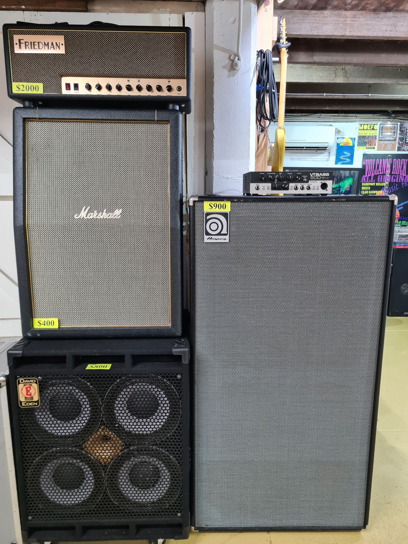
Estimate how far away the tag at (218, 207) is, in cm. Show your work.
Edges: (203, 206), (230, 206)
Actual size ≈ 8.5 cm
Size in the image = 230 − 203 = 27 px
Focal length ≈ 410 px
Distance from the camera = focal length × actual size / size in the image = 410 × 8.5 / 27 = 129.1 cm
